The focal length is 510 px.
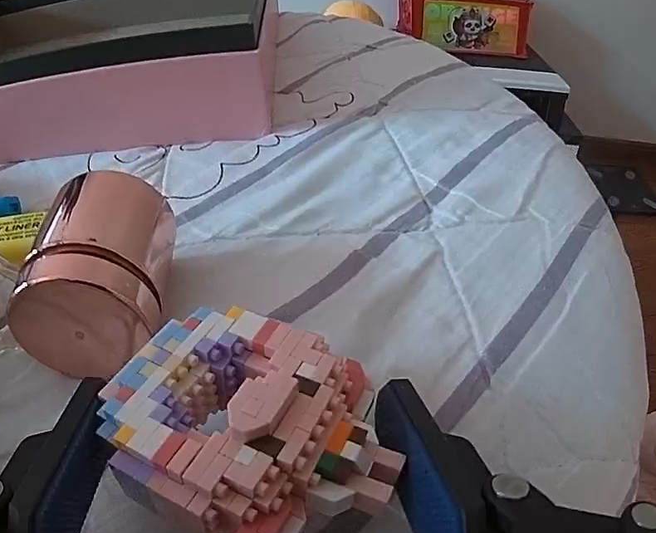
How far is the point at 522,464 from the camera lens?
121mm

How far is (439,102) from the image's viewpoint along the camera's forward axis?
269 mm

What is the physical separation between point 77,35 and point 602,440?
491 mm

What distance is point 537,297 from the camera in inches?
6.41

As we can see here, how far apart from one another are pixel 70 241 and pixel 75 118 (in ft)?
0.44

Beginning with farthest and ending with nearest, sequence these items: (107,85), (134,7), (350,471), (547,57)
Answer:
1. (547,57)
2. (134,7)
3. (107,85)
4. (350,471)

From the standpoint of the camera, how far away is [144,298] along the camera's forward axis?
0.13 m

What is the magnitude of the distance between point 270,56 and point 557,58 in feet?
4.81

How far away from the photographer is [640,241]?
1.29 m

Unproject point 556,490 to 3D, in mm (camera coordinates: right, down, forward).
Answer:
(62, 57, 116)

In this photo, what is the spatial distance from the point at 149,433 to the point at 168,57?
0.18 meters

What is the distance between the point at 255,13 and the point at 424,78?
114 millimetres

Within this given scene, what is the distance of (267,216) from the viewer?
0.641 ft

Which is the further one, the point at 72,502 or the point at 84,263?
the point at 84,263

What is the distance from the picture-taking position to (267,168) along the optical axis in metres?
0.22

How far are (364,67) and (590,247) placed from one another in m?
0.19

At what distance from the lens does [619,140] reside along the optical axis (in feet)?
5.20

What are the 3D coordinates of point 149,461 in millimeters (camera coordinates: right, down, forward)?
(-32, 36, 85)

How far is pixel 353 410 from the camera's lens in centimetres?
10.4

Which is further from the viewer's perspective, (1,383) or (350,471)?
(1,383)

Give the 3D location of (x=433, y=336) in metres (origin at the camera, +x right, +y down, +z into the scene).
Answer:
(0.032, 0.021, 0.152)

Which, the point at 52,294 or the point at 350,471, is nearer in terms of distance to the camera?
the point at 350,471

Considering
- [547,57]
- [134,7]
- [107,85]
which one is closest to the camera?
[107,85]
